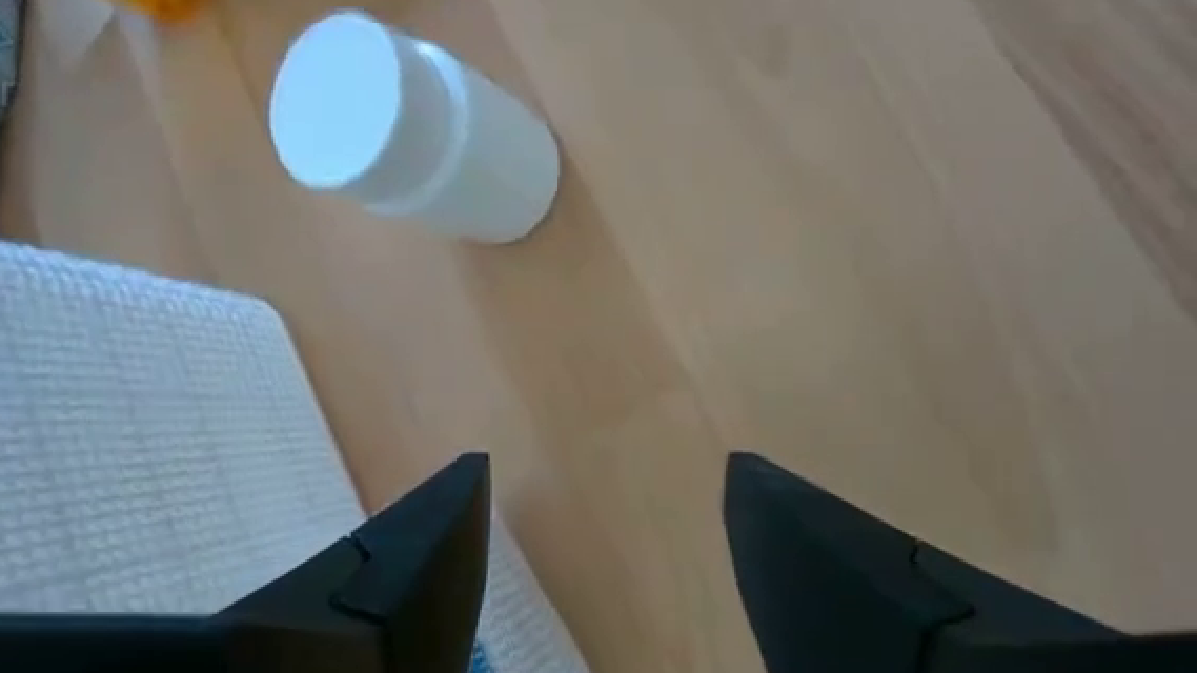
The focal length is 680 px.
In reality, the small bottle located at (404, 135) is 38 mm wide.
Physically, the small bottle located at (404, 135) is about 79 mm in length.
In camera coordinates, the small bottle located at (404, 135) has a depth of 143 mm.
